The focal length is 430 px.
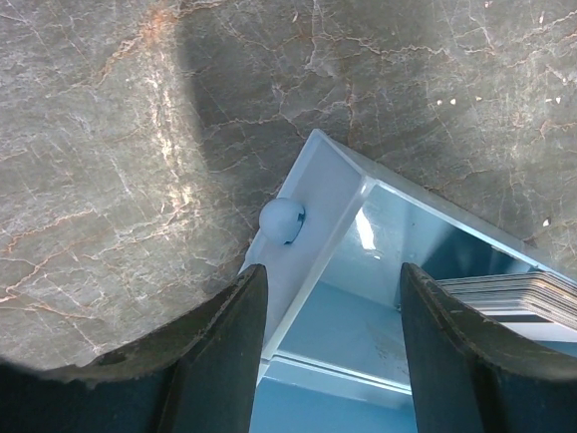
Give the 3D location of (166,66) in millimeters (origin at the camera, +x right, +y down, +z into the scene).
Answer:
(-49, -61, 182)

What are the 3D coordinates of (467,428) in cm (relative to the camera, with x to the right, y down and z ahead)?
(3.0, 3.6, 6.9)

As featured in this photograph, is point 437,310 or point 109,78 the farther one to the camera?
point 109,78

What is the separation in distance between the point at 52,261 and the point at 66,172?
4.6 centimetres

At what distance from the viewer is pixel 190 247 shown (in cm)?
21.9

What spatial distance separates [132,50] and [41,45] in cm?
3.2

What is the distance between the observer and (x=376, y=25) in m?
0.184

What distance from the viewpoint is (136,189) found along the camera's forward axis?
0.202 meters

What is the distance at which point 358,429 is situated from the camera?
0.261 m

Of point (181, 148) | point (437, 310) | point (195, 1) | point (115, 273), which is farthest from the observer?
point (115, 273)

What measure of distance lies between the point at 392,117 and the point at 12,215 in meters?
0.175

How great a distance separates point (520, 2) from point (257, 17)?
0.121 metres

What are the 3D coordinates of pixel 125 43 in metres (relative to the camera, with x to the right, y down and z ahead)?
(-0.063, -0.068, 0.176)

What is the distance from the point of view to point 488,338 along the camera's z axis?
7.9cm

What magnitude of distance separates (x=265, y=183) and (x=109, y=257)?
0.082 m

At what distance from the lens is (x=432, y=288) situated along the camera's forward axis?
110 mm

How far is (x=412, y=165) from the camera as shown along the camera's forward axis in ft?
0.705

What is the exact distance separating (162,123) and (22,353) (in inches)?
5.53

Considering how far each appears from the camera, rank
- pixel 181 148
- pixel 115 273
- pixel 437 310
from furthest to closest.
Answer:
1. pixel 115 273
2. pixel 181 148
3. pixel 437 310

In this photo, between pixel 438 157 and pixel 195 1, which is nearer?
pixel 195 1

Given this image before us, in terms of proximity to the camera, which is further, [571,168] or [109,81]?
[571,168]

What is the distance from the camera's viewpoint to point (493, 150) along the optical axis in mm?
217

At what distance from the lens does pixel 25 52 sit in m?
0.174
